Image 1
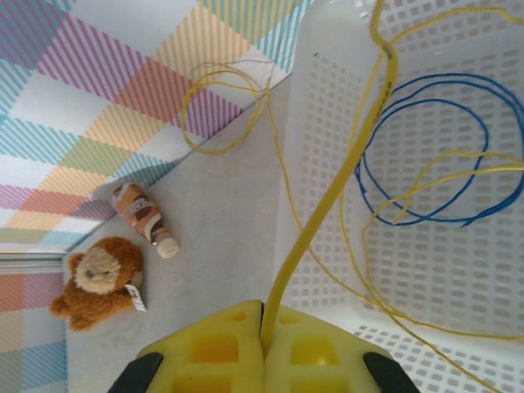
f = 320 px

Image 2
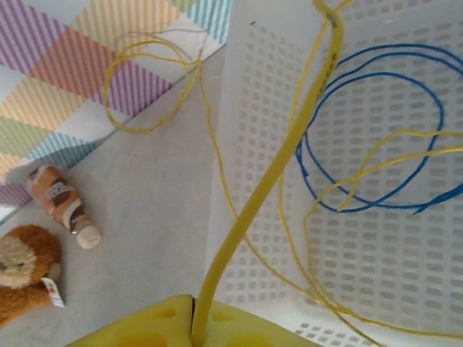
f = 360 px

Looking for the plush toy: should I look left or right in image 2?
left
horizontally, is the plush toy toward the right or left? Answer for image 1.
left
